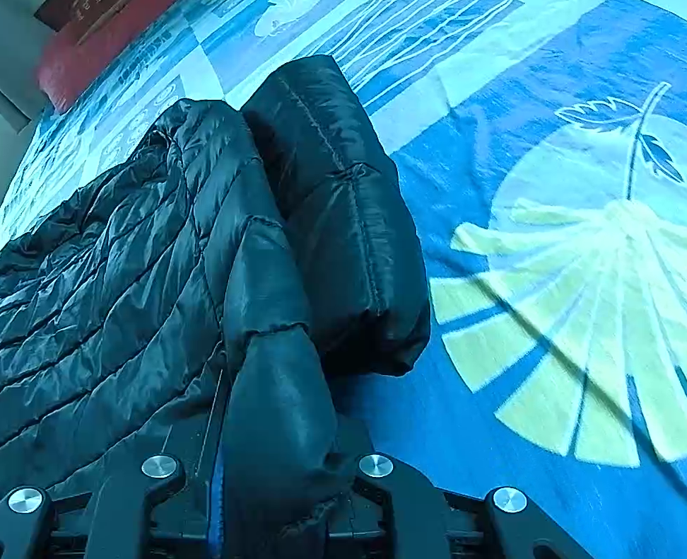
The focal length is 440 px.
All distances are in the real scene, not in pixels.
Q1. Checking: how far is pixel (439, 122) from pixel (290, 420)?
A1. ~160 millimetres

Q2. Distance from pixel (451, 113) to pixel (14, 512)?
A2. ~216 millimetres

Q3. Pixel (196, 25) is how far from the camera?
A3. ~628 millimetres

